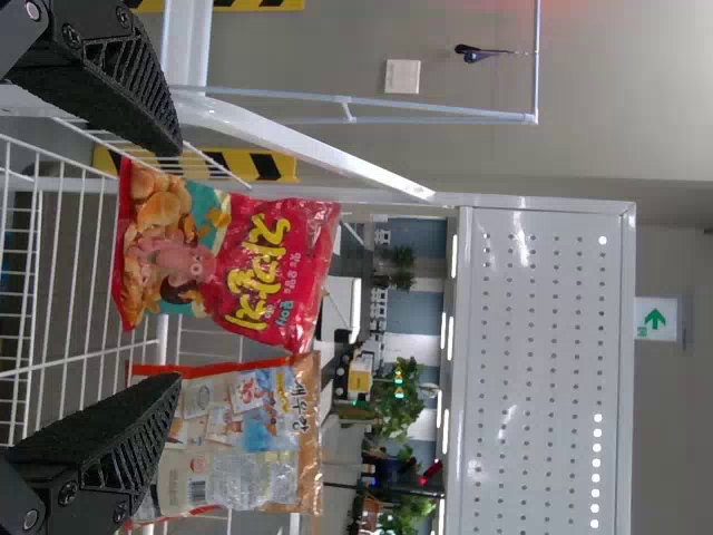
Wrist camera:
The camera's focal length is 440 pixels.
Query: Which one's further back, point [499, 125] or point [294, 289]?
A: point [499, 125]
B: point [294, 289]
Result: A
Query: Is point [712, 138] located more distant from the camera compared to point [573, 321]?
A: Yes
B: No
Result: A
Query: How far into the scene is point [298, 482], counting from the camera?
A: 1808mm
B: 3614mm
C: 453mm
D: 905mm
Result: C
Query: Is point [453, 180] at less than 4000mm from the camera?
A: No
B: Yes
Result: B
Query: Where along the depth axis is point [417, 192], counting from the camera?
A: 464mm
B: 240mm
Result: A
